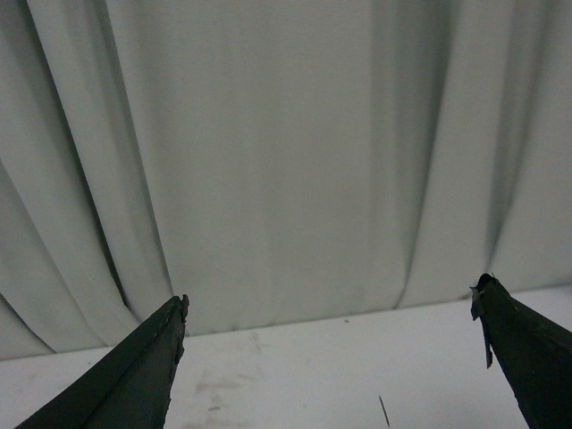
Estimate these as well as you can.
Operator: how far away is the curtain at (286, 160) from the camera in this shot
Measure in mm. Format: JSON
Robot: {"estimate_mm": 402}
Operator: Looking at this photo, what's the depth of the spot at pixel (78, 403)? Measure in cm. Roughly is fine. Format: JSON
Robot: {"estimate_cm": 6}
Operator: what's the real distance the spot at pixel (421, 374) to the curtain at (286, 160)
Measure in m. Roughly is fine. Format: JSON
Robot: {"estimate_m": 0.33}
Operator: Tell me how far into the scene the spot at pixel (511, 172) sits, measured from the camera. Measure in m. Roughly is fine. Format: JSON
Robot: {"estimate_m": 0.45}
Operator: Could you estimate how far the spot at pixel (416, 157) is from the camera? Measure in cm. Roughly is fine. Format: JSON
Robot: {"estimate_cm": 42}
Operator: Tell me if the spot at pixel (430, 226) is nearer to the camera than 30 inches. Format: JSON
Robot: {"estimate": true}
